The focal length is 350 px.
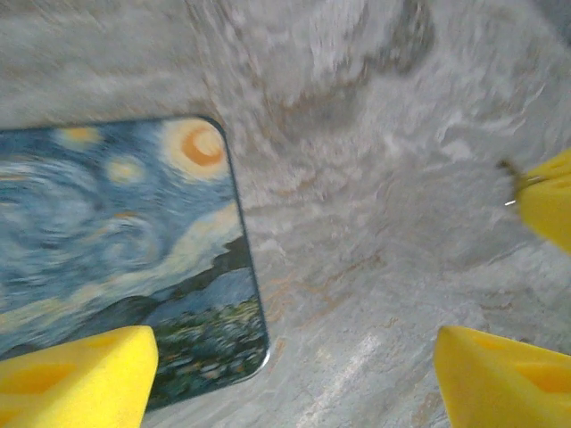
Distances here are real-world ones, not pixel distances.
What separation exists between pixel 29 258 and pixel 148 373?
0.089 meters

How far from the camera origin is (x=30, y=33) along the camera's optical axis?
231 millimetres

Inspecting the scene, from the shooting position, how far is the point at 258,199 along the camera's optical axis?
0.253 metres

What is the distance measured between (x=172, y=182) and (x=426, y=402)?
0.241 meters

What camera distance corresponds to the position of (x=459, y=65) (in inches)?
13.43

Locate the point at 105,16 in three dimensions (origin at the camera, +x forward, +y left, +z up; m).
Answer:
(0.248, 0.132, 0.142)

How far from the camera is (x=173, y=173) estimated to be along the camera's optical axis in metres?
0.165

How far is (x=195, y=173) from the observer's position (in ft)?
0.551

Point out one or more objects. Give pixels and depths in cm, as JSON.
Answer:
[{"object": "printed lid", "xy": [116, 250], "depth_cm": 15.1}]

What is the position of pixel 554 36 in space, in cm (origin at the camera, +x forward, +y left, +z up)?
(39.6, -30.2, 20.4)

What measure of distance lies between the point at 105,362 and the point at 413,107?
31.1 centimetres

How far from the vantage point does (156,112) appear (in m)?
0.244

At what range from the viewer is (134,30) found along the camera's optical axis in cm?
25.2

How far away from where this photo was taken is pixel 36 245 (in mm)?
142

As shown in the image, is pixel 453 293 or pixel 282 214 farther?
pixel 453 293

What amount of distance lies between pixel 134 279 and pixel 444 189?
10.21 inches

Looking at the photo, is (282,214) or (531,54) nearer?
(282,214)

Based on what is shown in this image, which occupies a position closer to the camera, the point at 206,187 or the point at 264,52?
the point at 206,187
